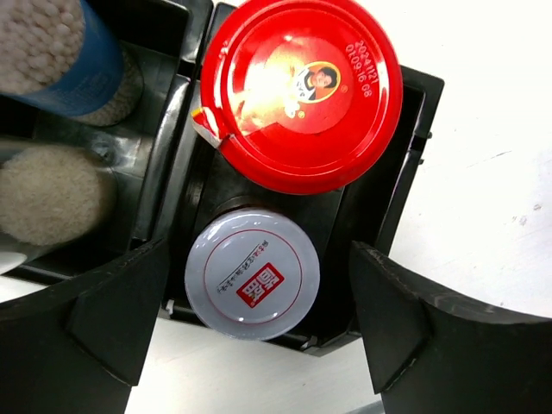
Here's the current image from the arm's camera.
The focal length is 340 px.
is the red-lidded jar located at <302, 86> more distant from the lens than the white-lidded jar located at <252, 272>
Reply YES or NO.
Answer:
NO.
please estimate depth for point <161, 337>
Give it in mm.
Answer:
Approx. 252 mm.
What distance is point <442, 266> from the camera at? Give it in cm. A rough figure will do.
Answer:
Approx. 26 cm.
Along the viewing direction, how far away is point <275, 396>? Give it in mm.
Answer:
Approx. 263 mm.
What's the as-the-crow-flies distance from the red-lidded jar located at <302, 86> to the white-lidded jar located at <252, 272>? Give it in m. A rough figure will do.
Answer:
Approx. 0.07 m.
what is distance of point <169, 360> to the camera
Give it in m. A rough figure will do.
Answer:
Approx. 0.25 m.
